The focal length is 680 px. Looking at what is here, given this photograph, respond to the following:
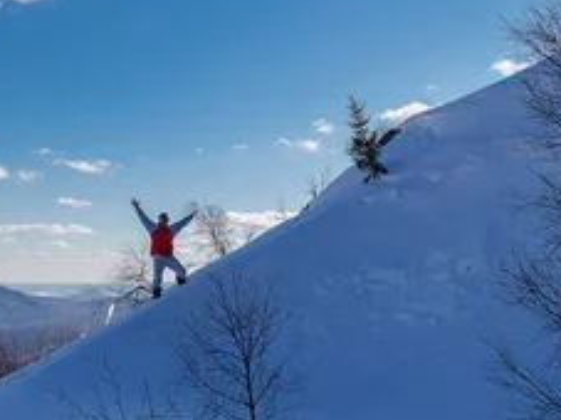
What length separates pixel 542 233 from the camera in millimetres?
14758

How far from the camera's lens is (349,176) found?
20.1m

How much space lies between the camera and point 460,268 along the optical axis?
1483 centimetres

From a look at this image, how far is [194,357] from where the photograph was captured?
42.8 ft

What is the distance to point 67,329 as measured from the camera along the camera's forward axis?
123 ft

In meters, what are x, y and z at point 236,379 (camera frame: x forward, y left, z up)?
(12.13, 0.87, -3.03)

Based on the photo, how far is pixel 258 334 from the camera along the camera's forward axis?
12.3 m

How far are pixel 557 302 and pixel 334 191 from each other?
11806mm

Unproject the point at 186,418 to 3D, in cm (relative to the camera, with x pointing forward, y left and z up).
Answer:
(1140, 166, -357)

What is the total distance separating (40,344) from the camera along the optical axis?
3831cm

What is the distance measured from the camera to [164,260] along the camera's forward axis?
16.9 m

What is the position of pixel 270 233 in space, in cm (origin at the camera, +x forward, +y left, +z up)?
(1776, 39, -62)

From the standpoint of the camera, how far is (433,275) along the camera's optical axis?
14779mm
